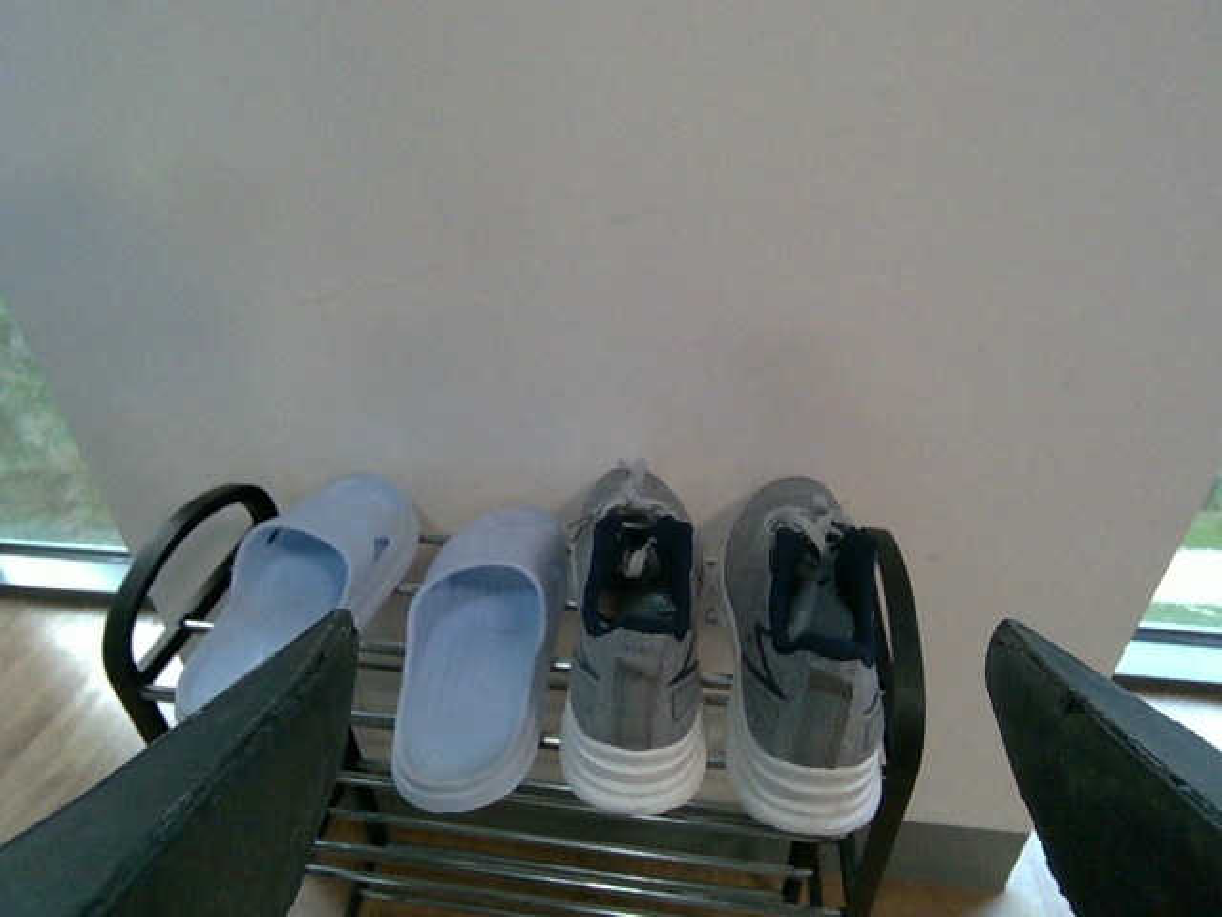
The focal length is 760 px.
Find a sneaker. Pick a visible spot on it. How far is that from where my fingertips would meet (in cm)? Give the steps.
Where the fingertips would meet: at (670, 638), depth ≈ 10.0 cm
Sneaker: at (631, 730), depth ≈ 42.8 cm
Forward = object depth − fingertip depth = 42.8 − 10.0 = 32.8 cm
Right of the fingertips ≈ 0.3 cm
Down from the fingertips ≈ 12.6 cm
Distance = √(forward² + right² + down²) = √(32.8² + 0.3² + 12.6²) = 35.1 cm
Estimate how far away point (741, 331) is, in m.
0.519
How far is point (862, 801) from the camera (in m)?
0.395
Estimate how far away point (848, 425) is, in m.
0.544
